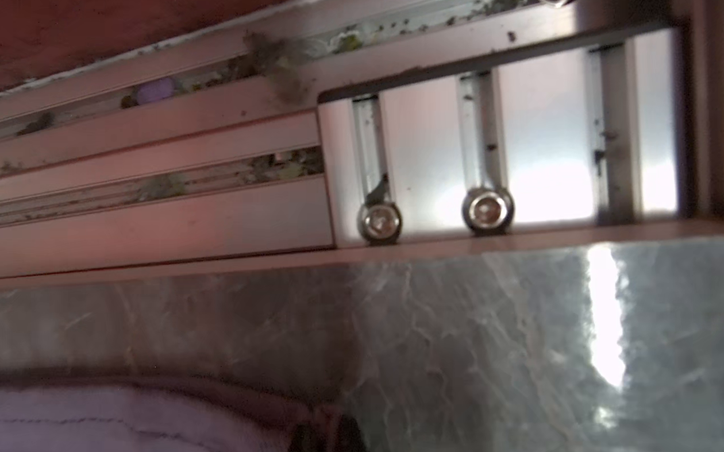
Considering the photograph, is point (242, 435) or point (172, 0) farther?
point (172, 0)

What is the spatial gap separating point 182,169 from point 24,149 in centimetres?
11.4

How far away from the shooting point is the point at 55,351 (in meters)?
0.122

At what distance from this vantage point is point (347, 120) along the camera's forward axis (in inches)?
4.46

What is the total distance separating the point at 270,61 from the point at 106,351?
0.361ft

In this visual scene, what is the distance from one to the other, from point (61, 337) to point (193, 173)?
0.069 metres

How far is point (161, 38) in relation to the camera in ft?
0.493

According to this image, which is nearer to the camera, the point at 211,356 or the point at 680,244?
the point at 680,244

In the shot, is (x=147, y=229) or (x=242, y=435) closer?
(x=242, y=435)

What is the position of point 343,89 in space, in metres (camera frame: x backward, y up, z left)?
(-0.113, 0.037, 0.006)

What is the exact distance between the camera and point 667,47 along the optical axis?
9.8 cm

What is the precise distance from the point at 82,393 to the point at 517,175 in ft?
0.480

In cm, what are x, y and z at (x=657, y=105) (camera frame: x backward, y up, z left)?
(-10.0, 2.6, -6.9)

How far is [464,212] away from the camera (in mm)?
111

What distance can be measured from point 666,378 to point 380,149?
8.3 centimetres

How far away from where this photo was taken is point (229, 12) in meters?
0.140

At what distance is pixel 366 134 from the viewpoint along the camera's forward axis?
0.114 meters

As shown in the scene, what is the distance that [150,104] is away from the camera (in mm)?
157

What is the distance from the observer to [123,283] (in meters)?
0.113

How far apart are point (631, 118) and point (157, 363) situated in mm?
144

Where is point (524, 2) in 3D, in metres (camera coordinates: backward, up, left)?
(-0.129, 0.066, -0.050)
